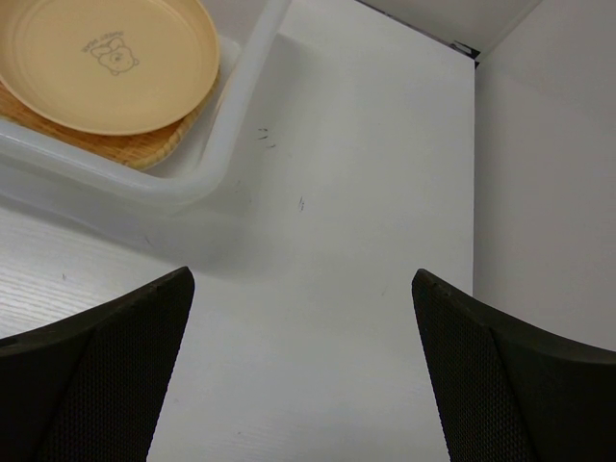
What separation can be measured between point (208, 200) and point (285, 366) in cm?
17.7

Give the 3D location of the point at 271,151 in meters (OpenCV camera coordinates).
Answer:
(-0.050, -0.086, 0.427)

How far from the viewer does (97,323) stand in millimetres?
88

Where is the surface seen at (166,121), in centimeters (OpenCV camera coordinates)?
(-13.5, -9.5, 33.6)

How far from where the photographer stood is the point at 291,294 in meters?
0.376

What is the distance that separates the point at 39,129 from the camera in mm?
315

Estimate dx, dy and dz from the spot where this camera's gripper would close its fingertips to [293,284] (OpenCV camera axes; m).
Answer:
(-0.018, 0.037, 0.231)

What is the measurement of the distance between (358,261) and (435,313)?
296mm

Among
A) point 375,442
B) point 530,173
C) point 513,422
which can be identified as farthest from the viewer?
point 530,173

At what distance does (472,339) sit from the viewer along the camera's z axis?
0.092m

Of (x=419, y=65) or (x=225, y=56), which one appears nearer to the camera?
(x=225, y=56)

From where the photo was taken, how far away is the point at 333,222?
42.1 centimetres

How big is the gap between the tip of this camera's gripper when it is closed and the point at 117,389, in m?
0.074

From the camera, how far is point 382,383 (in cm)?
37.6

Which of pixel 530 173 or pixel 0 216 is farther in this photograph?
pixel 530 173

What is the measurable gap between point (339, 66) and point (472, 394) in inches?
19.48

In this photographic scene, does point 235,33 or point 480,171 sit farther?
point 480,171

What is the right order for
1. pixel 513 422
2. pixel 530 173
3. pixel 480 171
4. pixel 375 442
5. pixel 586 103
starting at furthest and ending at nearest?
pixel 480 171 > pixel 530 173 > pixel 586 103 > pixel 375 442 > pixel 513 422

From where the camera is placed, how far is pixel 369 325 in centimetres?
39.3

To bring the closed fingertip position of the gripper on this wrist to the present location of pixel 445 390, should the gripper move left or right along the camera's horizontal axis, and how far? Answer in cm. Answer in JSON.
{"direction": "right", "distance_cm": 4.4}

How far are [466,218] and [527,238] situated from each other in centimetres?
7.9

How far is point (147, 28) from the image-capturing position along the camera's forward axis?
1.240 feet

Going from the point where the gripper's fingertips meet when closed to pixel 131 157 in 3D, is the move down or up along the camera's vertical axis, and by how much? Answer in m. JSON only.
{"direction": "up", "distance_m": 0.083}

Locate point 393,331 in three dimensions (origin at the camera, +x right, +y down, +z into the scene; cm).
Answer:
(8.1, 11.0, 40.1)

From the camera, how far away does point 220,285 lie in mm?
354

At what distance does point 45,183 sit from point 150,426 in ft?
1.003

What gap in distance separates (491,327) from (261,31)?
30.4 centimetres
